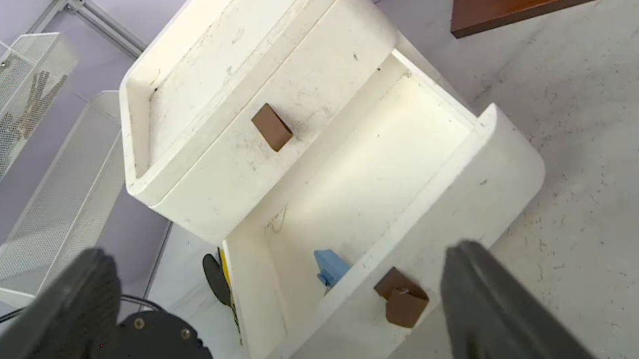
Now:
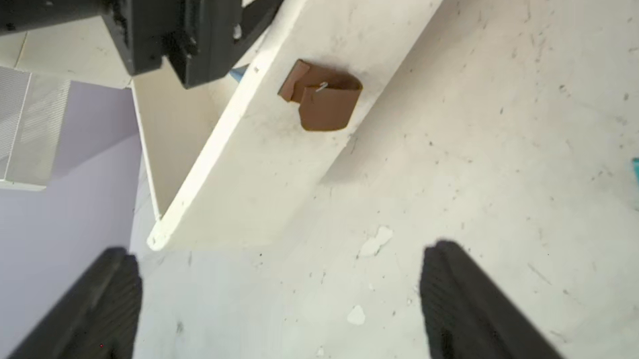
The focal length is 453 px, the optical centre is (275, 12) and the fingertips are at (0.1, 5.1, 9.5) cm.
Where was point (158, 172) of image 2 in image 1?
[249, 326]
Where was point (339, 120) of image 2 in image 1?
[410, 320]
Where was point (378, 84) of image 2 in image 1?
[437, 300]
